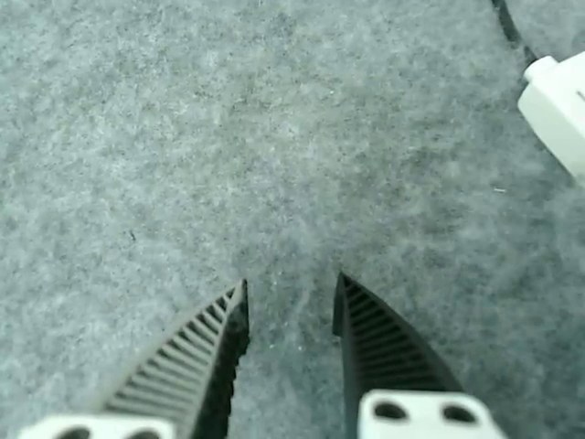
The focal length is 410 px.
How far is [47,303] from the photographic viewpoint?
0.523 feet

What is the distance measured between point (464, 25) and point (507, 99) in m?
0.039

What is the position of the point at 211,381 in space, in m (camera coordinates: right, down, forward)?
(-0.016, 0.033, 0.085)

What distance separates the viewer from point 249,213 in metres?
0.162

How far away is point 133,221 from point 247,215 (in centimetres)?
4.6

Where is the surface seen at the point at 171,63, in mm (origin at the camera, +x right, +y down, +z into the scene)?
(-53, -70, 185)

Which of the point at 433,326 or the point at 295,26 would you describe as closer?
the point at 433,326

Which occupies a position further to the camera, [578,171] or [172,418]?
[578,171]

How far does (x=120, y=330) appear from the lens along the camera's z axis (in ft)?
0.505

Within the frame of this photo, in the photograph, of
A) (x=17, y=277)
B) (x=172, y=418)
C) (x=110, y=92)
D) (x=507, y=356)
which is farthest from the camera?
(x=110, y=92)

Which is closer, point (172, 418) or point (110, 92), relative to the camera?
point (172, 418)

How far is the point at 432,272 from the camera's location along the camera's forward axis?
14.9 cm

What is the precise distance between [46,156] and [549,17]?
222 mm

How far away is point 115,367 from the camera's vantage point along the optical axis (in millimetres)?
150

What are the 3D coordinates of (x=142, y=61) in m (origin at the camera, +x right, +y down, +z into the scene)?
(-0.067, -0.071, 0.187)

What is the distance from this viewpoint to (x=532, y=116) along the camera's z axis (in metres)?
0.158

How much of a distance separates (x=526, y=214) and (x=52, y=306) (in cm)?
18.1

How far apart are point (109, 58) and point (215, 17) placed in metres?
0.052

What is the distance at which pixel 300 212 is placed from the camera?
0.525ft

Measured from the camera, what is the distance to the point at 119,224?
16.6cm

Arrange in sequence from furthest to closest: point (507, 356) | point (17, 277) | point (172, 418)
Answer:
point (17, 277) > point (507, 356) > point (172, 418)

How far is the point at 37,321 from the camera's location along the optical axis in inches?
6.21
